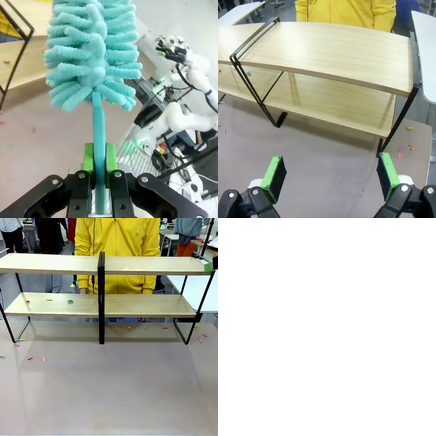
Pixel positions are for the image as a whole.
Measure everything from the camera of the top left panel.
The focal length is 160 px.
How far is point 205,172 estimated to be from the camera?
2977 millimetres

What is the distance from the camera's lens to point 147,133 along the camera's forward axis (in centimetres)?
116.0

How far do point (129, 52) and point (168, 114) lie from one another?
1.031 metres

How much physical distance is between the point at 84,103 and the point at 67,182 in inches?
29.62

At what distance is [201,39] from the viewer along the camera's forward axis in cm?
288.0

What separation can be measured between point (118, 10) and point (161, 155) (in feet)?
4.315

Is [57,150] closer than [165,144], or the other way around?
[57,150]

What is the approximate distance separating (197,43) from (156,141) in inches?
111.13

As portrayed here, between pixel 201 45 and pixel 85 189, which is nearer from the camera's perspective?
pixel 85 189

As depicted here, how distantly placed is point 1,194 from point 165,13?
3761 millimetres

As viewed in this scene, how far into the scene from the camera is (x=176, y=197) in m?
0.082

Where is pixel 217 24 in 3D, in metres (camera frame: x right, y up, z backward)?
(2.280, 1.748, -2.567)

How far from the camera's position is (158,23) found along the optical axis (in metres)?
3.101

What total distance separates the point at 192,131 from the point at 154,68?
133.6cm

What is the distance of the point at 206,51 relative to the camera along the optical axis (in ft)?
9.625

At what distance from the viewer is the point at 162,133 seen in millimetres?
1131

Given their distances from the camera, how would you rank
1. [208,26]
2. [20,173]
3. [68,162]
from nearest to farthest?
1. [20,173]
2. [68,162]
3. [208,26]

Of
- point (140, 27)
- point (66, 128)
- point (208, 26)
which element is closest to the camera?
point (66, 128)

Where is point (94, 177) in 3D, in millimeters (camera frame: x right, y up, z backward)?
(-10, -51, -114)

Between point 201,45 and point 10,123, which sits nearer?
point 10,123

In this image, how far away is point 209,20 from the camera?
2.610 meters

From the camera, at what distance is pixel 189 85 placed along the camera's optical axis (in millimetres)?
905

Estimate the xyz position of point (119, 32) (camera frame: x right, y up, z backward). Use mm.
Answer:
(10, 63, -128)
